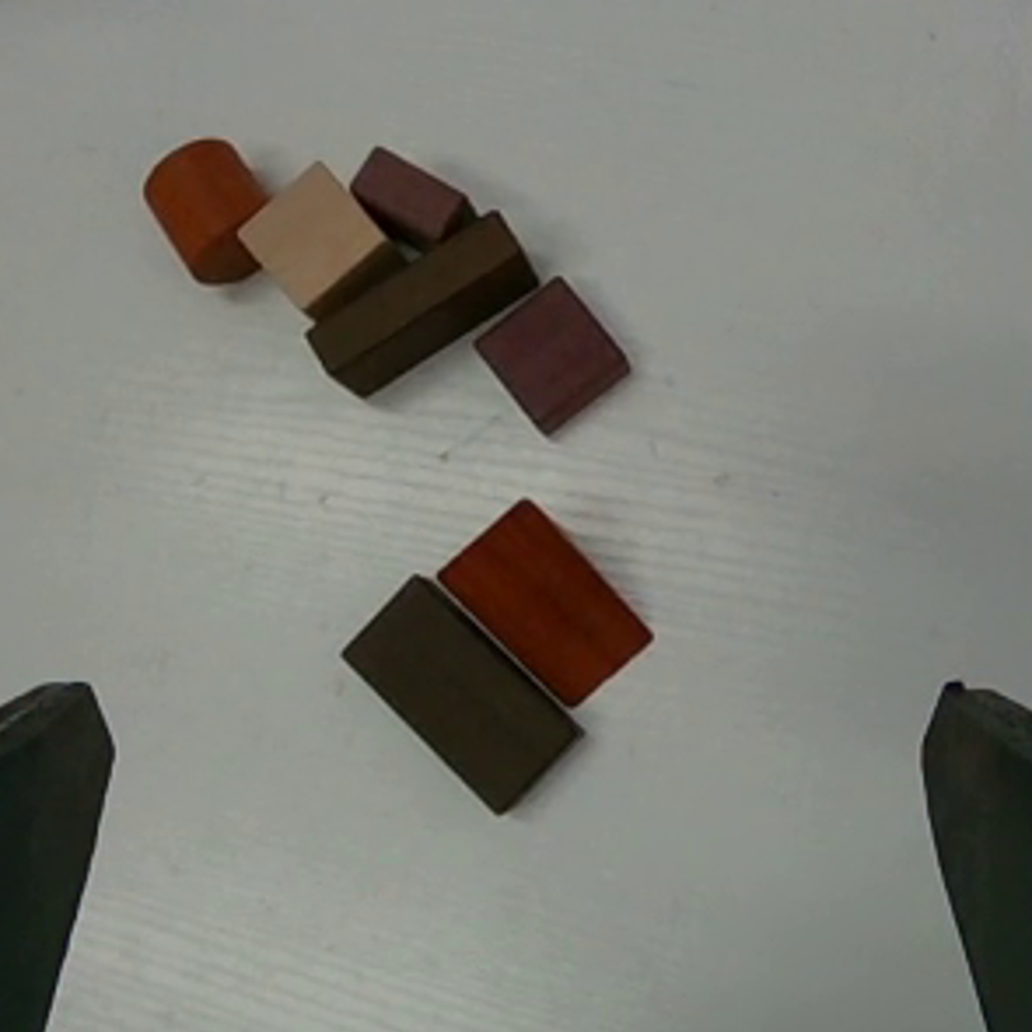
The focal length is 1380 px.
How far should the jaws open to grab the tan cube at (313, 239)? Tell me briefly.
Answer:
About 2.9 centimetres.
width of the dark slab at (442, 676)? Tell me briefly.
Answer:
Maybe 2.9 centimetres.
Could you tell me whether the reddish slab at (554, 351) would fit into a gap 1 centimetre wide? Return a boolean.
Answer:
false
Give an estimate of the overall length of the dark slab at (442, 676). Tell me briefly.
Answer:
Probably 5.8 centimetres.
